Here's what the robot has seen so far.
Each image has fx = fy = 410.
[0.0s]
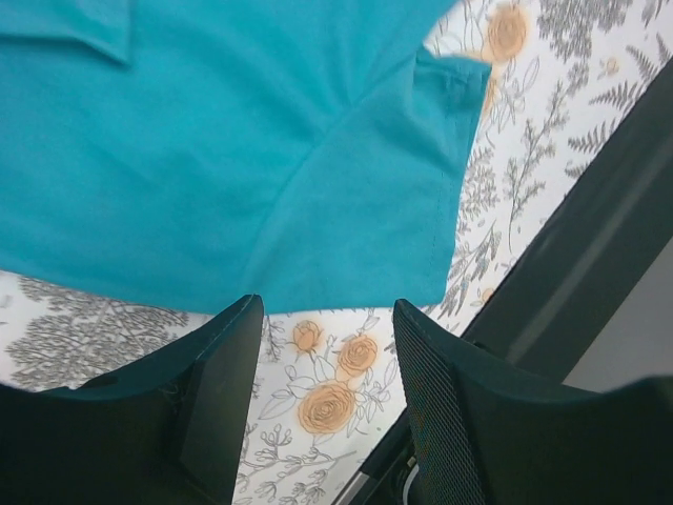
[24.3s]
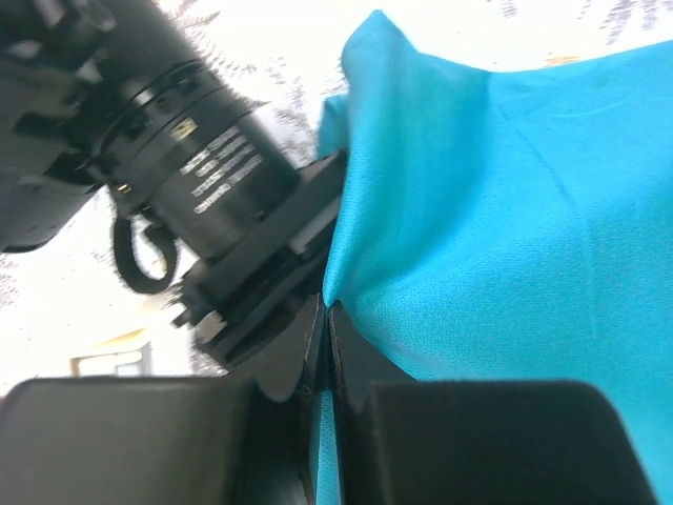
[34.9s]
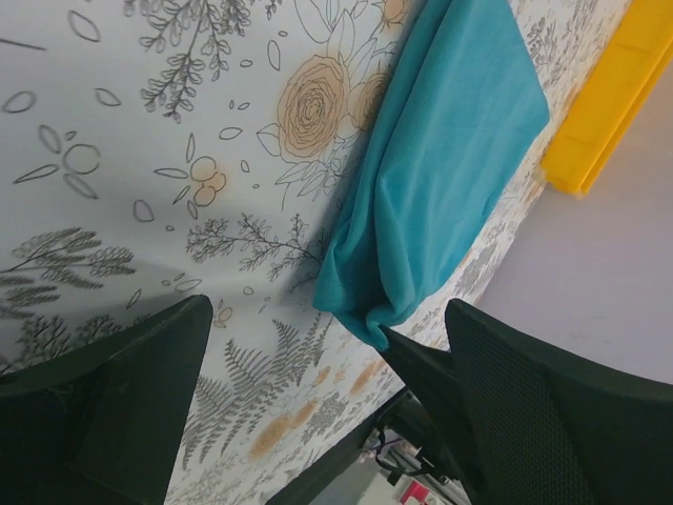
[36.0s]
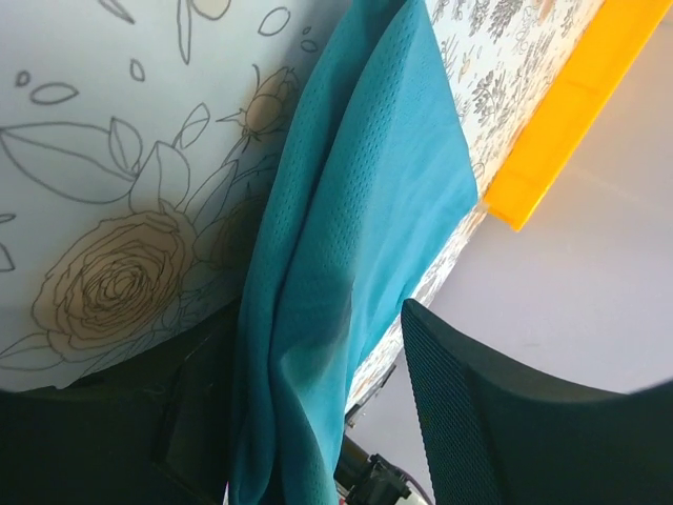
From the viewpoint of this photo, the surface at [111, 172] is 7.7cm away.
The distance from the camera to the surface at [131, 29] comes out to 6.6cm.
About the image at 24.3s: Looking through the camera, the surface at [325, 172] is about 15.4cm away.
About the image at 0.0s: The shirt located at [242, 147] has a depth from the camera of 20.5cm.
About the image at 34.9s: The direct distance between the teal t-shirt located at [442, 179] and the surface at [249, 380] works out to 15.7cm.
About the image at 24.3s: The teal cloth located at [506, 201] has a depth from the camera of 18.1cm.
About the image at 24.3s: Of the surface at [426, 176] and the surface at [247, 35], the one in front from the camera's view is the surface at [426, 176].
